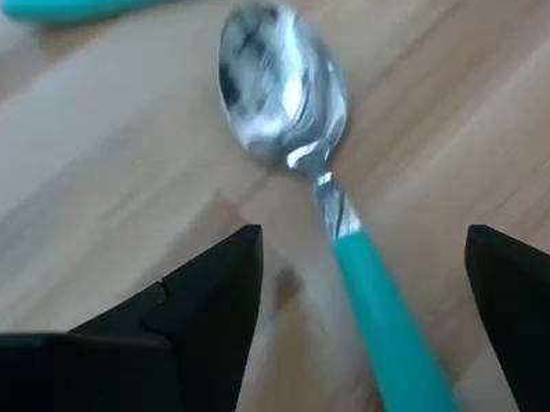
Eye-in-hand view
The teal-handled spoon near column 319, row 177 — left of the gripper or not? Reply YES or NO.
YES
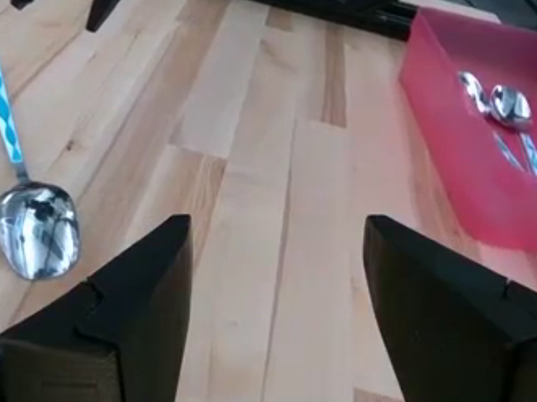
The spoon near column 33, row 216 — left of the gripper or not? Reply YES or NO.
YES
